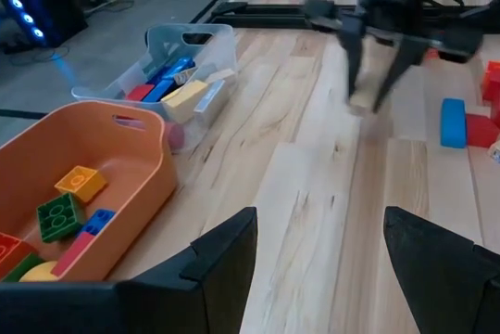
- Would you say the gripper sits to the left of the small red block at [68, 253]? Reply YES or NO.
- NO.
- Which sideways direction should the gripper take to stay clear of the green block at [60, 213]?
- Right.
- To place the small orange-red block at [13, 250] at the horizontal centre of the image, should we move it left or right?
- Right.
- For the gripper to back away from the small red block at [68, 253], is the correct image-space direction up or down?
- Up.
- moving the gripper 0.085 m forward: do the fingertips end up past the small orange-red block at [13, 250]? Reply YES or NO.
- NO.
